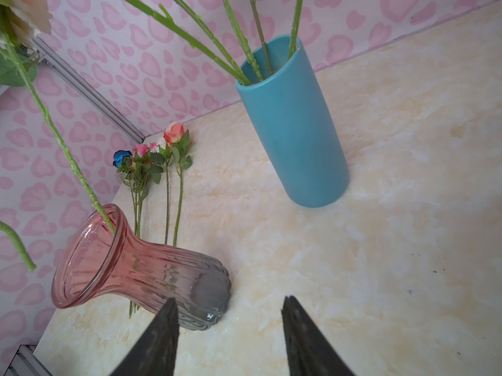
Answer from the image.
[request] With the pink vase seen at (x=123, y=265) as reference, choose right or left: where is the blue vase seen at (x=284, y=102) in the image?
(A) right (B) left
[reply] A
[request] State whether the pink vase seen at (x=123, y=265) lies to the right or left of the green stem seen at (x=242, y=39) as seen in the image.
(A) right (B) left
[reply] B
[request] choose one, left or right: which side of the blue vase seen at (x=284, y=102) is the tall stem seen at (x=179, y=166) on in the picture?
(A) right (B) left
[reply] B
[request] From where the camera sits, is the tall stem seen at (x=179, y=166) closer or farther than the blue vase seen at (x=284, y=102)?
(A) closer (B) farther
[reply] B
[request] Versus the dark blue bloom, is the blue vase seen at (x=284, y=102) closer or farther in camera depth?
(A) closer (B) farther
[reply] A
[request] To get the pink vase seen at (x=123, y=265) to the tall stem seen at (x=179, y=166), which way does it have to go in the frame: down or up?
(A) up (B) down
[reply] A
